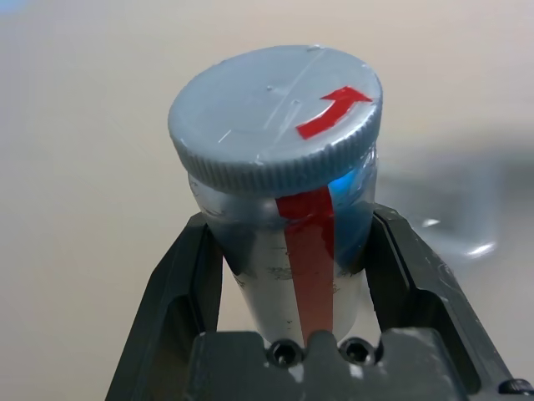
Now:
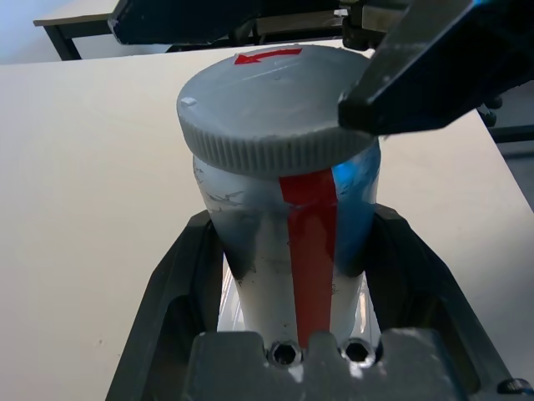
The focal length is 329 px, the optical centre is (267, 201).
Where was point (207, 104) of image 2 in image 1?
moved
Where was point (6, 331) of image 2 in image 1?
[145, 192]
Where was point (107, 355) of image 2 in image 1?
hidden
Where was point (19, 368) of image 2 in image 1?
[156, 218]
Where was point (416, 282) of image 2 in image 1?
on the gripper
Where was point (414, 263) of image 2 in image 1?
on the gripper
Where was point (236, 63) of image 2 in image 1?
moved
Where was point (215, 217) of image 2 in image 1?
on the gripper
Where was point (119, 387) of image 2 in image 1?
on the gripper
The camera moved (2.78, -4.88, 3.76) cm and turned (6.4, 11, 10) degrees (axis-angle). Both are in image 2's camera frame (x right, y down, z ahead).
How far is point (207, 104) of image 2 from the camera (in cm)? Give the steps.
Same point in image 1: it moved, so can't triangulate
Depth by eye ≈ 8.6 cm
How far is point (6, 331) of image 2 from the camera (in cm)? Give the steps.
Same point in image 1: (145, 192)
Lens distortion: small
With the camera's turn undone = (145, 192) rotated by (-6.4, -11, -10) degrees = (69, 259)
Shift in y = 259 - 331 = -72 px
Pixels from centre = 259 - 201 = 58 px
Depth = (focal length × move down - pixels from centre × move ahead) / shift = (329 × (-4.88) - 58 × 3.76) / (-72) = (-1605.52 - 218.08) / (-72) = -1823.6 / (-72) = 25.3 cm
